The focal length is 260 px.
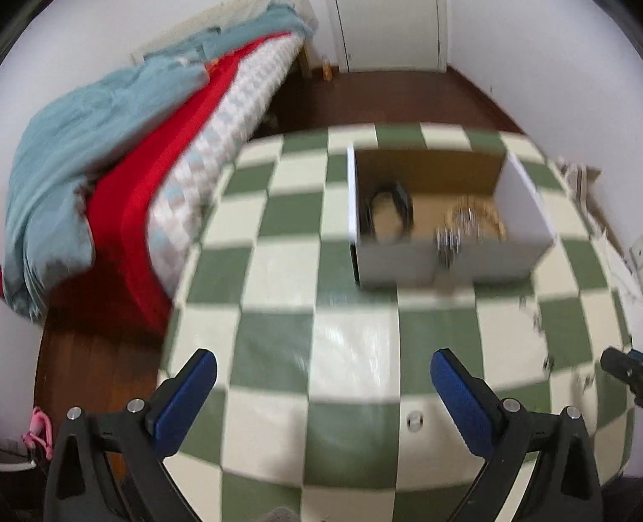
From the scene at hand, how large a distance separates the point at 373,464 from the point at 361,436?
0.03 meters

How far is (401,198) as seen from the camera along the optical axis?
245 mm

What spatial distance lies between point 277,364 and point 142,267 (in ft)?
0.92

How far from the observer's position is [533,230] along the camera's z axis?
0.18m

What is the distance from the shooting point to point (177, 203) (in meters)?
0.35

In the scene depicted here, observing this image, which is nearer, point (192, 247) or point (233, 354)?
point (233, 354)

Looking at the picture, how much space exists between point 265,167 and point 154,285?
25.6 cm

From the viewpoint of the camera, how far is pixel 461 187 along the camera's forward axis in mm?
263

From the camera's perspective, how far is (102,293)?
41.0 centimetres

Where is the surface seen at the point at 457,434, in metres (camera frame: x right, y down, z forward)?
(0.110, 0.138, 0.151)

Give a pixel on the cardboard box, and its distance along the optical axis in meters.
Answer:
(527,208), 0.188 meters

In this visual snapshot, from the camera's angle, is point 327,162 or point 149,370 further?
point 149,370

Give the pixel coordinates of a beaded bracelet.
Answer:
[475, 219]

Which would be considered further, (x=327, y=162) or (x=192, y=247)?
(x=327, y=162)

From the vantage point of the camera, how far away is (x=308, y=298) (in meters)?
0.24

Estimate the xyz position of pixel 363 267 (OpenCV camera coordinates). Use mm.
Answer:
(34, 6, 209)

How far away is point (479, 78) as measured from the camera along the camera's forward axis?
1186mm

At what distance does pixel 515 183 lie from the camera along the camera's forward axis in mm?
206

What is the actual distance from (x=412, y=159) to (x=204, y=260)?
26.2cm
